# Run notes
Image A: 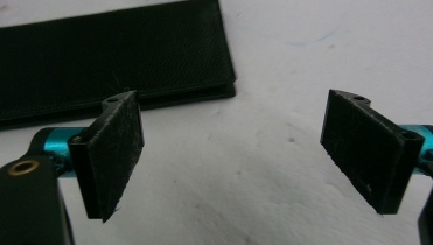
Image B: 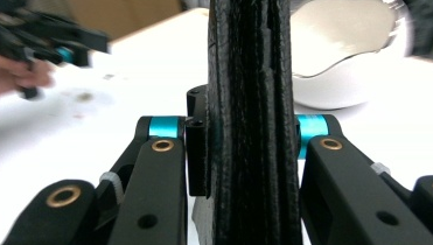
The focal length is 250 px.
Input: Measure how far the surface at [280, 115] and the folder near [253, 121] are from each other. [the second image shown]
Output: Approx. 0.3 in
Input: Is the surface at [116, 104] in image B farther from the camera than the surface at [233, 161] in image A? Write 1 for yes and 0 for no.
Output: 1
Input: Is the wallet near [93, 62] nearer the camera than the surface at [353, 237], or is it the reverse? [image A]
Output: The surface at [353, 237]
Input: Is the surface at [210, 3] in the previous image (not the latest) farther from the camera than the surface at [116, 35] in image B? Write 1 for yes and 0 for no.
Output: 0
